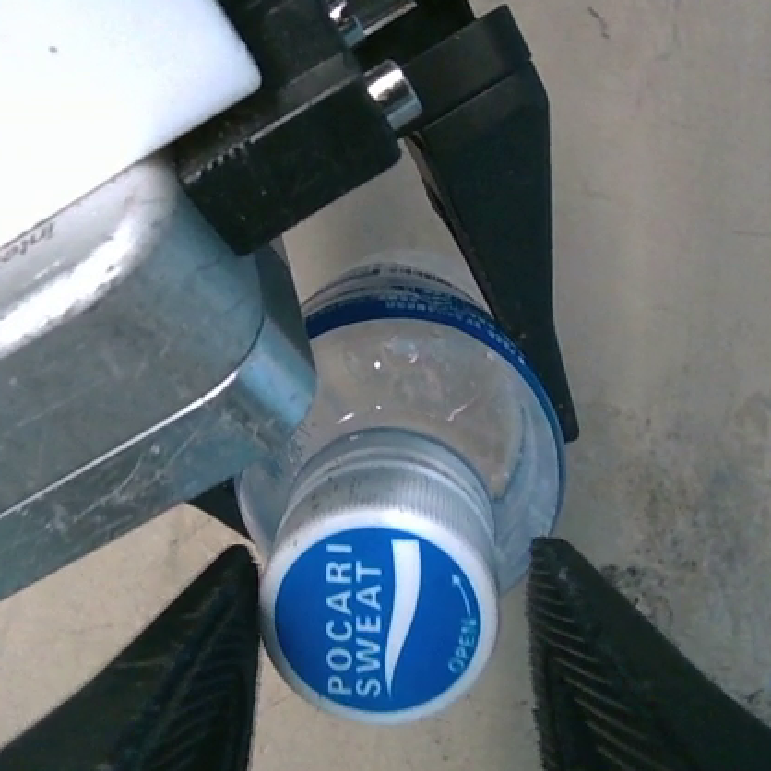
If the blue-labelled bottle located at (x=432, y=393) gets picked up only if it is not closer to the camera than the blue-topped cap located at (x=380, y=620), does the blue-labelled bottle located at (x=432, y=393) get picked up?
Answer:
yes
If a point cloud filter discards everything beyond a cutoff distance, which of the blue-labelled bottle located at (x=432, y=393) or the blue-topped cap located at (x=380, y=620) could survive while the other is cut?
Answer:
the blue-topped cap
